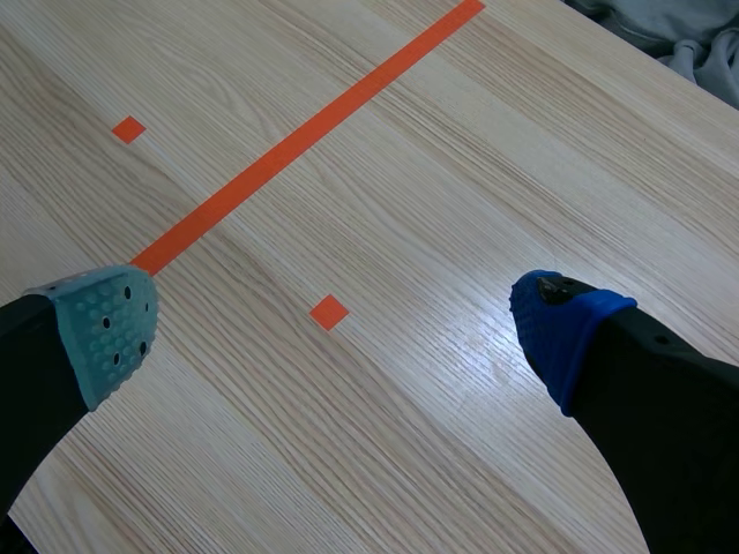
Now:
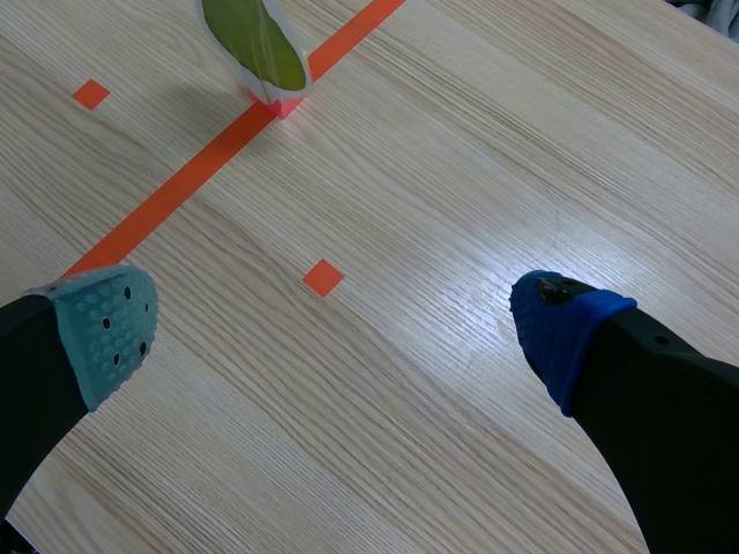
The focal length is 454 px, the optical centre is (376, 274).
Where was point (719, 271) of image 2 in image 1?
[712, 328]
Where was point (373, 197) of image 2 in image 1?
[381, 239]
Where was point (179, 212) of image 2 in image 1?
[200, 243]
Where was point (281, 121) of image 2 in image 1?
[300, 163]
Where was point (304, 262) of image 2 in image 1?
[312, 297]
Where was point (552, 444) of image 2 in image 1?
[539, 488]
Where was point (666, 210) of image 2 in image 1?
[662, 266]
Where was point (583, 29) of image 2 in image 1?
[589, 90]
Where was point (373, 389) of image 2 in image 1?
[369, 422]
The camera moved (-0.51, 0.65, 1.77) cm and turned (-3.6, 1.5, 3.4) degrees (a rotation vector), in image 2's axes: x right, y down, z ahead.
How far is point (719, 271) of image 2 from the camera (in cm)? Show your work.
In image 1: (712, 328)
Lens distortion: small
With the camera's turn undone = (712, 328) rotated by (3.6, -1.5, -3.4) degrees = (694, 279)
Parallax in x = 694 - 719 = -25 px
Pixels from centre = 694 - 376 = 318 px
Depth = (focal length * move right - pixels from centre * move ahead) / parallax = (454 * (-0.51) - 318 * 1.77) / (-25) = (-231.54 - 562.86) / (-25) = -794.4 / (-25) = 31.8 cm
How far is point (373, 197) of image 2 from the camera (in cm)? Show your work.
In image 1: (381, 239)
Lens distortion: small
With the camera's turn undone = (381, 239) rotated by (3.6, -1.5, -3.4) degrees = (366, 210)
Parallax in y = 210 - 197 = 13 px
Pixels from centre = 210 - 274 = -64 px
Depth = (focal length * move down - pixels from centre * move ahead) / parallax = (454 * 0.65 - (-64) * 1.77) / 13 = (295.1 - (-113.28)) / 13 = 408.38 / 13 = 31.4 cm
